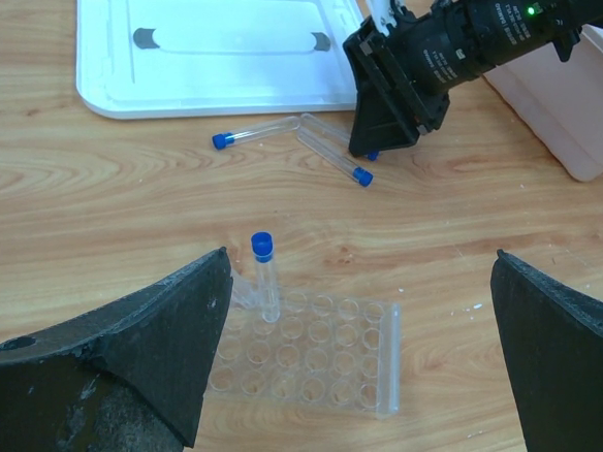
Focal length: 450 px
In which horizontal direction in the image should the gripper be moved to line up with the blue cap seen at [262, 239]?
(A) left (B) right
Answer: A
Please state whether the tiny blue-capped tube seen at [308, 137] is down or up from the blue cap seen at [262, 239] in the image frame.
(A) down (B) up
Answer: B
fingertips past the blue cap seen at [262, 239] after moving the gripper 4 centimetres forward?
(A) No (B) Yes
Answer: A
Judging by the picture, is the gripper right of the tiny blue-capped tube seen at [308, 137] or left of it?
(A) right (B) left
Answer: A
